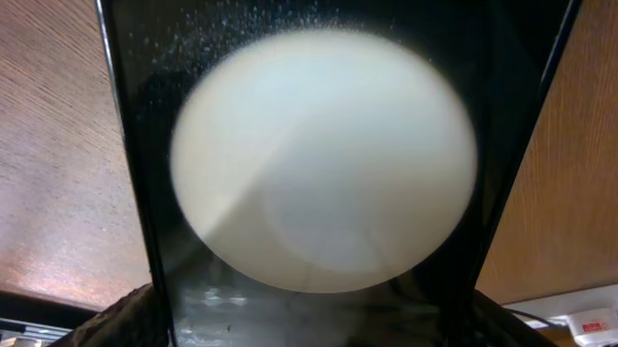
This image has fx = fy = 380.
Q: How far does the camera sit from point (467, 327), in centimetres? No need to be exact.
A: approx. 9 cm
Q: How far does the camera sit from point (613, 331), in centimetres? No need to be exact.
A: approx. 41 cm
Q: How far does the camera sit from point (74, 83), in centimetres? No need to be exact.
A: approx. 15 cm
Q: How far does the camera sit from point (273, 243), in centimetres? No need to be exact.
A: approx. 8 cm
